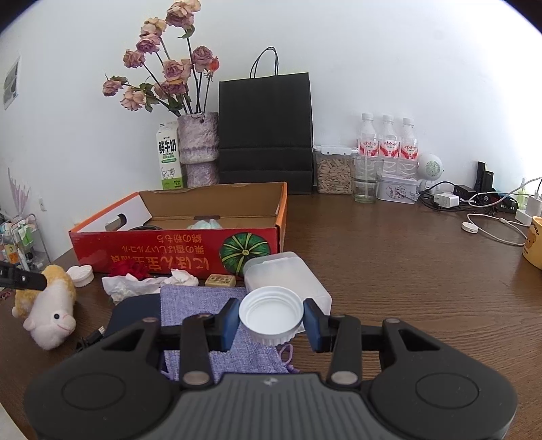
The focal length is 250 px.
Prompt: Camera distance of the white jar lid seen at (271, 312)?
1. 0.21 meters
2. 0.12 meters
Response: 2

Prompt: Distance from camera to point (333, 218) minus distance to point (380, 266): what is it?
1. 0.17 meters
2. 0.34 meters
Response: 1

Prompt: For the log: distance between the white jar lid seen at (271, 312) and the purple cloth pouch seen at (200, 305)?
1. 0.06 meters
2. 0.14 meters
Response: 2

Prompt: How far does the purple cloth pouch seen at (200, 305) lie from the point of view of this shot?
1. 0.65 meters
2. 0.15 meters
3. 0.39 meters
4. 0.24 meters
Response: 4

